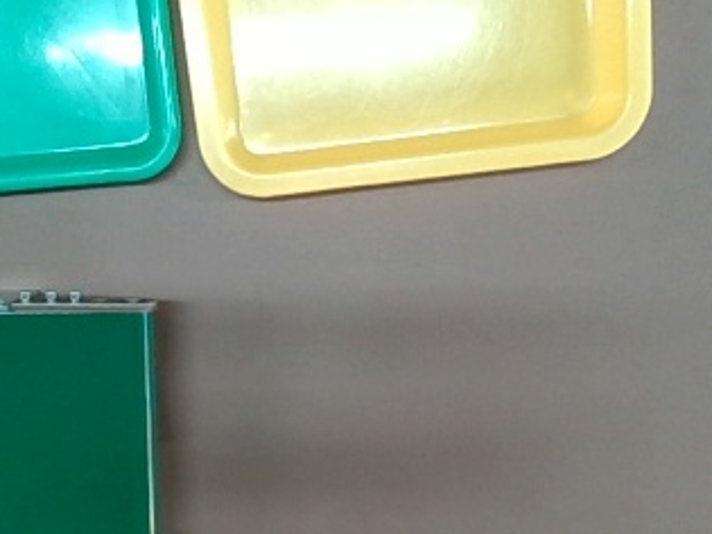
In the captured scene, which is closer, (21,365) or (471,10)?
(21,365)

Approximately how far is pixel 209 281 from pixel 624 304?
0.27m

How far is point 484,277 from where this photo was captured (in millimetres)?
567

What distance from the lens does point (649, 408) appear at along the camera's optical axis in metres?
0.58

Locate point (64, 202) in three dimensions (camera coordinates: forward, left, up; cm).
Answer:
(54.6, 18.4, 4.1)

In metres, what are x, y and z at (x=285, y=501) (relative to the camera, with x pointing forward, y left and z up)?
(0.578, 0.048, -0.158)

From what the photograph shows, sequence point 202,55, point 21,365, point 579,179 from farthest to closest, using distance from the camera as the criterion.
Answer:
1. point 579,179
2. point 202,55
3. point 21,365

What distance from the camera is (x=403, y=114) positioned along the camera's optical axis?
55.2 centimetres

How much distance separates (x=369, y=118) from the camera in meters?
0.55

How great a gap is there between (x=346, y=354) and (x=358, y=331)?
17mm

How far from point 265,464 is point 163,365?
95 millimetres

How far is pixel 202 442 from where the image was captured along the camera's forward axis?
22.42 inches

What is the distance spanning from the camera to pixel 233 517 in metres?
0.58

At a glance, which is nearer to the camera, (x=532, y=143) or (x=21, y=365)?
(x=21, y=365)

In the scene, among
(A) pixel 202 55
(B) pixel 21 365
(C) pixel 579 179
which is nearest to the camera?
(B) pixel 21 365

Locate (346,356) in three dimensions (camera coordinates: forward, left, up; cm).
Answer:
(56.8, 0.7, -5.9)

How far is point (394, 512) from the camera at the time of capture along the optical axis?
1.914 ft

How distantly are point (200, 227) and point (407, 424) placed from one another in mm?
186

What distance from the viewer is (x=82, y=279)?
552 mm

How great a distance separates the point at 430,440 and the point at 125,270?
228 mm

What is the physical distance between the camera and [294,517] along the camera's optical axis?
57.9 cm

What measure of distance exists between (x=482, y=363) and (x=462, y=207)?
0.10 meters

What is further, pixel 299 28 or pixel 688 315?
pixel 688 315
